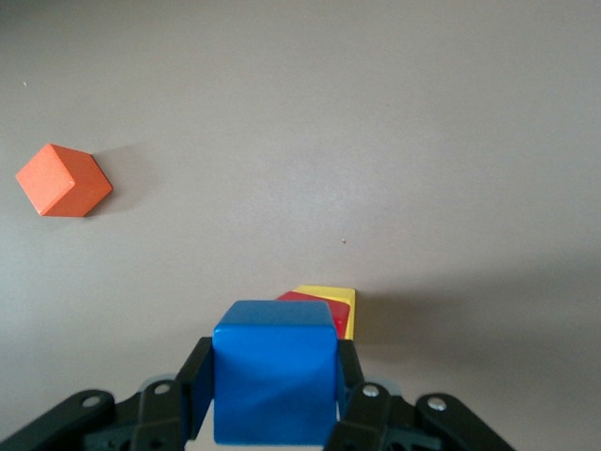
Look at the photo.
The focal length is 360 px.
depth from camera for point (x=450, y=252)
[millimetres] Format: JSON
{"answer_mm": 297}
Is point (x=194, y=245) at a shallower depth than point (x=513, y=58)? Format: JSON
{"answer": false}
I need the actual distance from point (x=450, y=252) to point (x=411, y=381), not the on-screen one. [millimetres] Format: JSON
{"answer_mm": 112}
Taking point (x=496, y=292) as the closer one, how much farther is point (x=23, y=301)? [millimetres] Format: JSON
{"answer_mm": 106}
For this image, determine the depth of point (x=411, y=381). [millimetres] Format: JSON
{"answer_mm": 302}
